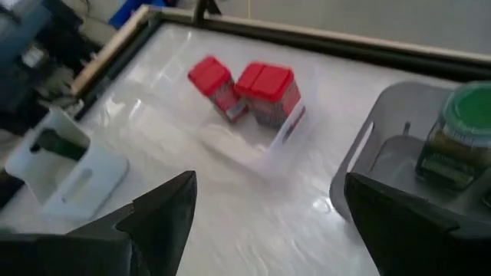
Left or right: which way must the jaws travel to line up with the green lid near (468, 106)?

That's right.

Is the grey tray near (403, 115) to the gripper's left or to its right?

Pretty sure it's right.

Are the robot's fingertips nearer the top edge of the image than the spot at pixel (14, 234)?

Yes.

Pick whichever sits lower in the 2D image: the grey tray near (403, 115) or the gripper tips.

The gripper tips are lower in the 2D image.

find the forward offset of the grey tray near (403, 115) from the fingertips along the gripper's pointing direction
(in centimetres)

The grey tray near (403, 115) is 15.3 cm ahead.

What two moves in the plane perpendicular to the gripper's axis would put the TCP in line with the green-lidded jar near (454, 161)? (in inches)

Shift 5.9 in to the right and 1.1 in down.

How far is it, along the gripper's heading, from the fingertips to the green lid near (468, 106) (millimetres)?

About 69 mm, forward only.

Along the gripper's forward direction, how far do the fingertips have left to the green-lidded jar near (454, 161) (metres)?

0.079 m forward.

